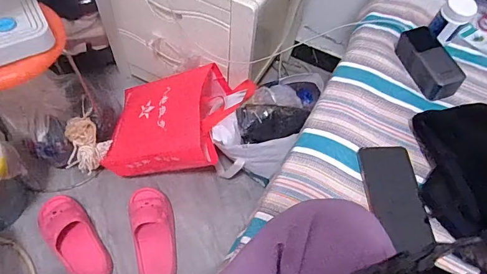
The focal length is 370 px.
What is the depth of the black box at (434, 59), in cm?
66.1
